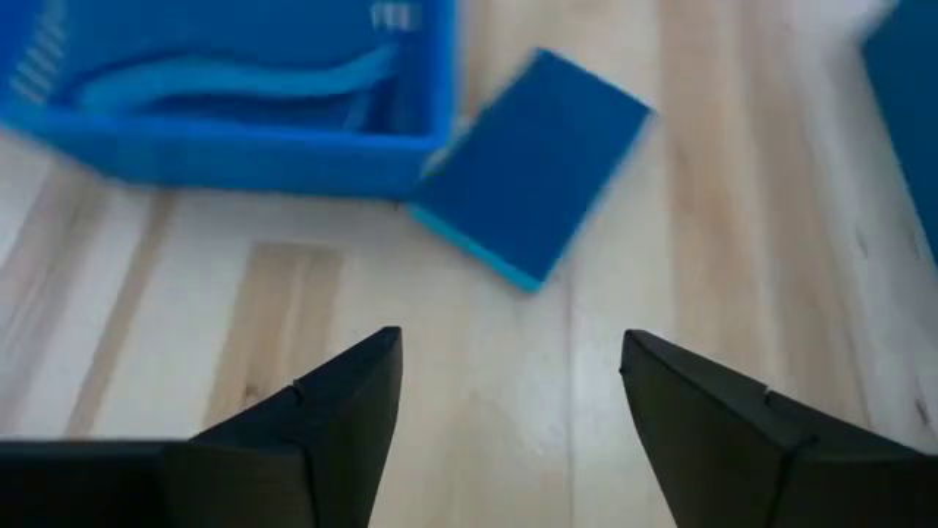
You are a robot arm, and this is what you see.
Not the length, the width: how wide is the blue sponge in centimeters? Tell me briefly.
Answer:
Measured across, the blue sponge comes to 6.3 cm.
